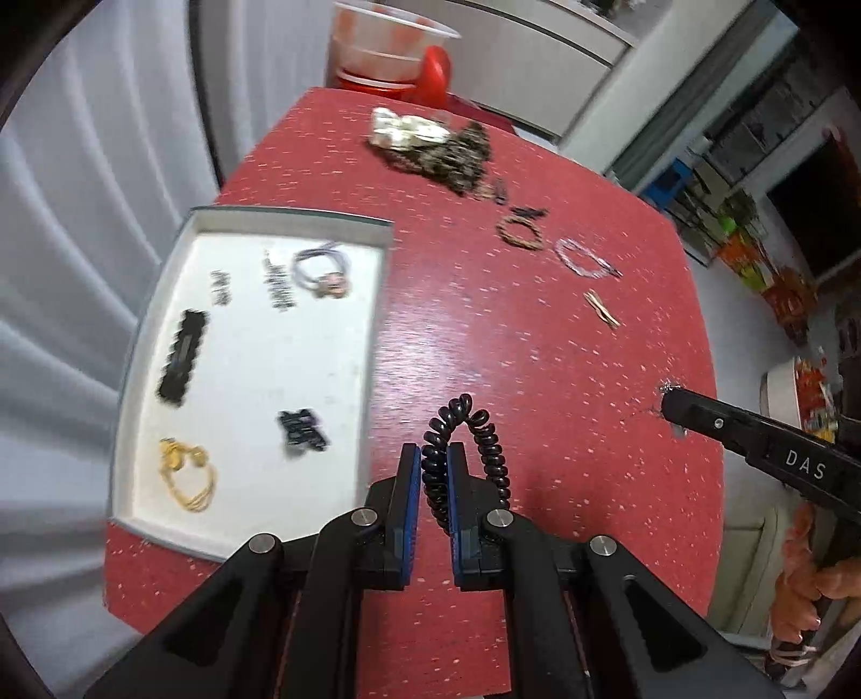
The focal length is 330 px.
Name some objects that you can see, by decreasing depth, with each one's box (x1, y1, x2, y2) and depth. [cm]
black hair clip: [510, 206, 548, 220], 38.1 cm
white shallow box: [110, 206, 392, 560], 24.1 cm
black hair clip: [278, 409, 329, 451], 22.5 cm
black hair clip: [157, 310, 207, 406], 21.8 cm

